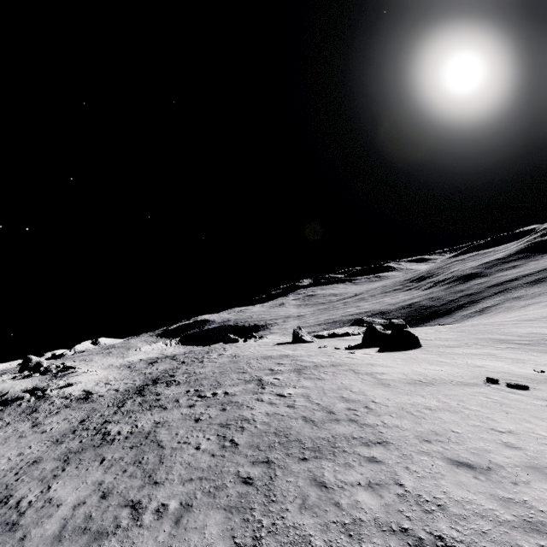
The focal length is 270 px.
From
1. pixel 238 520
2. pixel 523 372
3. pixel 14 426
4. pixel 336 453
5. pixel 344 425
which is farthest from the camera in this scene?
pixel 14 426

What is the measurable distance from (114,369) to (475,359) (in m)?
51.8

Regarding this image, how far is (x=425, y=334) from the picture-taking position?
136 ft

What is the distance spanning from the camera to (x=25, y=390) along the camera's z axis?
1417 inches

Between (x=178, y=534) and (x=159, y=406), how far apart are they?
47.6 feet

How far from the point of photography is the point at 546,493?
6375 mm

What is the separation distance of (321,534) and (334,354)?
21.1m

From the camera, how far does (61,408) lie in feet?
94.1

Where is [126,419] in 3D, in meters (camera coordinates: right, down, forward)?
(-10.30, 10.24, 19.22)

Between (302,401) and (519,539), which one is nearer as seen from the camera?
(519,539)

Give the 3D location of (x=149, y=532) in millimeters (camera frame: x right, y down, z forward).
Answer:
(-3441, 7228, 7621)

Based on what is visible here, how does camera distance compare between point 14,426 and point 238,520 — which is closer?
point 238,520

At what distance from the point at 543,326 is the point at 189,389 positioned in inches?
1812

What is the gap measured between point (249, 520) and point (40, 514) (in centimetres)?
850

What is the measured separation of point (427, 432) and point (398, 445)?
140 cm

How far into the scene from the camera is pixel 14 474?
1452 centimetres

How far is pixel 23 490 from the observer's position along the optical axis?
484 inches

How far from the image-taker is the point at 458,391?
13.7 metres

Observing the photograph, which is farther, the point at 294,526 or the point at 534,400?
the point at 534,400

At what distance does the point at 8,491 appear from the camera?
1264 cm

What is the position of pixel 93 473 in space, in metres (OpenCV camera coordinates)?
(-7.96, 8.87, 12.10)

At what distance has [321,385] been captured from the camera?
661 inches

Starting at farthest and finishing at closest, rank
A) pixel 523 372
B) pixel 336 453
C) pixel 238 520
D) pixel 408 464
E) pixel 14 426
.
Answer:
pixel 14 426
pixel 523 372
pixel 336 453
pixel 408 464
pixel 238 520
